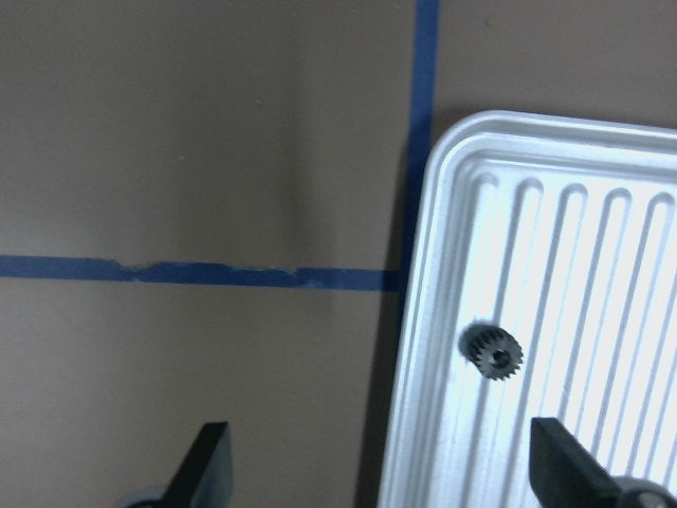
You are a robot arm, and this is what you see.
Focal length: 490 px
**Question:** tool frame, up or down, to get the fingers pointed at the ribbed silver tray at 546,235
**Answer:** up

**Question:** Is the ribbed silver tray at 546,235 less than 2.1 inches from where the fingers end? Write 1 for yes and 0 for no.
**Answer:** 0

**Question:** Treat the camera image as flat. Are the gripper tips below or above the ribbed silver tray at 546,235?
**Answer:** below

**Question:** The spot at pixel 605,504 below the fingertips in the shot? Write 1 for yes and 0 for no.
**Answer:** 1

